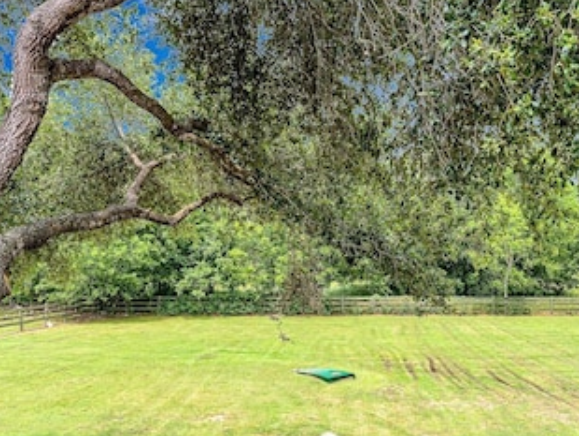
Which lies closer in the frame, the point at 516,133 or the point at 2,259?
the point at 516,133

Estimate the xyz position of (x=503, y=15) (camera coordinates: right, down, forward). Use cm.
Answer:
(99, -91, 254)

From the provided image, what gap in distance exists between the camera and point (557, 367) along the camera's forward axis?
47.0 feet

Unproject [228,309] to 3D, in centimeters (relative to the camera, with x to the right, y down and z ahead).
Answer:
(-325, 515, 2959)

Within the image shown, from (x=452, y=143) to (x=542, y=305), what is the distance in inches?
1118

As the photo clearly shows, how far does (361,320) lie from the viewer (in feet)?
84.4

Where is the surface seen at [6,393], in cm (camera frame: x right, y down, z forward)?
(-630, 400, 1222)

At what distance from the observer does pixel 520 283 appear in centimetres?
3174

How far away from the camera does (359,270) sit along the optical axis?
4.85 metres

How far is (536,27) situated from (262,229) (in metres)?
4.00

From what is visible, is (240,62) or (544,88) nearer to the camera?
(544,88)

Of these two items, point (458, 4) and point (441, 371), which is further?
point (441, 371)

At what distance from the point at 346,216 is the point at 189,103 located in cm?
270

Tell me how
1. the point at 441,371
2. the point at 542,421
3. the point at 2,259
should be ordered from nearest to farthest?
1. the point at 2,259
2. the point at 542,421
3. the point at 441,371

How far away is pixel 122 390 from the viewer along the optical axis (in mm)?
12643

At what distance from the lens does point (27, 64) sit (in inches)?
133

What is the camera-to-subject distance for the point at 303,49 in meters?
5.00

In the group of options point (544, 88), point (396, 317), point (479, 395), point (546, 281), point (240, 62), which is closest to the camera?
point (544, 88)

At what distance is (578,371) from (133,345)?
14366mm

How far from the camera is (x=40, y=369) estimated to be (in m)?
14.8

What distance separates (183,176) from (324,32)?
283cm

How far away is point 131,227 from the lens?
6.79 metres

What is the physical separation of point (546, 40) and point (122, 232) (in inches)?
215
